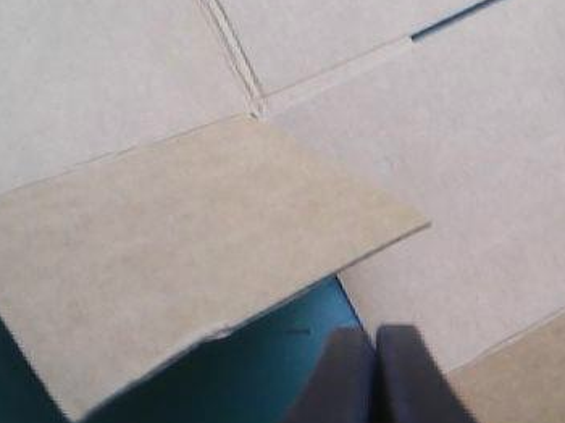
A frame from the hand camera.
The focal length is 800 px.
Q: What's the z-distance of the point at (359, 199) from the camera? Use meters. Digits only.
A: 0.213
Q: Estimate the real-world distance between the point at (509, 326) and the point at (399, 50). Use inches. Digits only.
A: 4.0
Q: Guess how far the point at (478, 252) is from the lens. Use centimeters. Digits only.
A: 26.3
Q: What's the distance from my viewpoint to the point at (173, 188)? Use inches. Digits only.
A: 9.2
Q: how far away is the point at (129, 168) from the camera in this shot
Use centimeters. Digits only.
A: 25.1
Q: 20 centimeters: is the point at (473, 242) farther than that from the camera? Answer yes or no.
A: Yes
